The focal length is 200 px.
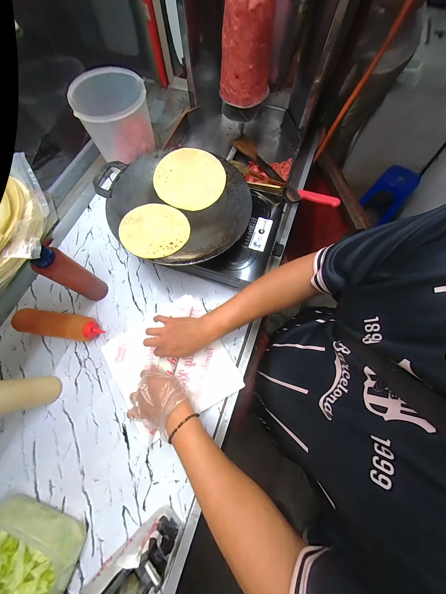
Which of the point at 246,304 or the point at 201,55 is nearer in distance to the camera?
the point at 246,304

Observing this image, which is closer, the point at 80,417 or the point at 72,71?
the point at 80,417

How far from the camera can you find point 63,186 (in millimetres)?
692

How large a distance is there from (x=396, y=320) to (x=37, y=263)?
0.561m

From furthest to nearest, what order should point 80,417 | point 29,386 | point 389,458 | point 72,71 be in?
1. point 72,71
2. point 80,417
3. point 29,386
4. point 389,458

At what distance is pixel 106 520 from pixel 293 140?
1.138 metres

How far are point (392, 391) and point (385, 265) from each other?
147 millimetres

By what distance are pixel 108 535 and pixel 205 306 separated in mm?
503

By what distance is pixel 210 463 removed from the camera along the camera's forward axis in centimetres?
31.3

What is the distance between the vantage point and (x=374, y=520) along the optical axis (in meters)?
0.162

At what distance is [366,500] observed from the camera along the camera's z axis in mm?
172

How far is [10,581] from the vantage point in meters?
0.330

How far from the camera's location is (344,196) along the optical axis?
2.326 ft

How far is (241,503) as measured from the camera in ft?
0.908

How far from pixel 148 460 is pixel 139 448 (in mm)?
32

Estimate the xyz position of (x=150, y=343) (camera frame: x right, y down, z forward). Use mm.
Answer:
(-158, 100, 431)

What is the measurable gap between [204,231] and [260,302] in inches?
8.38

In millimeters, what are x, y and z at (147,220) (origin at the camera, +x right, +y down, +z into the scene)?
(-180, -181, 469)

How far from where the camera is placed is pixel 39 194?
319mm

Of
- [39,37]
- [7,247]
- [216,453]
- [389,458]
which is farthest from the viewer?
[39,37]

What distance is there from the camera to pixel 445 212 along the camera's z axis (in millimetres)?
216

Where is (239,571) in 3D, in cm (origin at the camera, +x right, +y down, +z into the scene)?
(2.1, 33.8, 24.4)

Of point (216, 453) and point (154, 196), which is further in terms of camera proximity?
point (154, 196)
